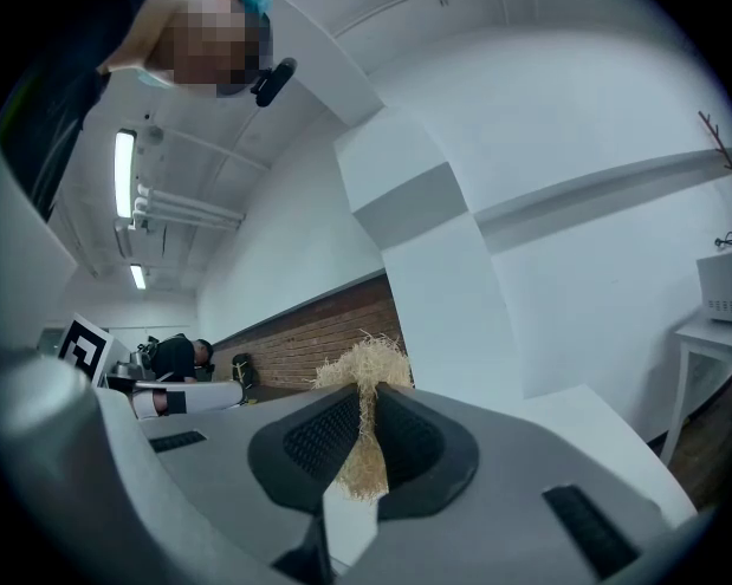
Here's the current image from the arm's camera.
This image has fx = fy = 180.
depth from camera for the scrubber at pixel x=367, y=363 -> 10.4 cm
The surface at x=315, y=259 or the surface at x=425, y=323: which one is farther away from the camera? -> the surface at x=315, y=259
Guess how far the surface at x=220, y=287 is from the lens. -> 222.2 cm
How far does the camera sit from the surface at x=395, y=389? -> 9.4 cm
Give the range difference of the surface at x=336, y=344 relative to the surface at x=427, y=182. -> 60.6 cm
Quick one: depth of the surface at x=383, y=267? -> 83.7 cm
How much is the distance from the surface at x=395, y=389 to the surface at x=315, y=259? -> 108.9 cm
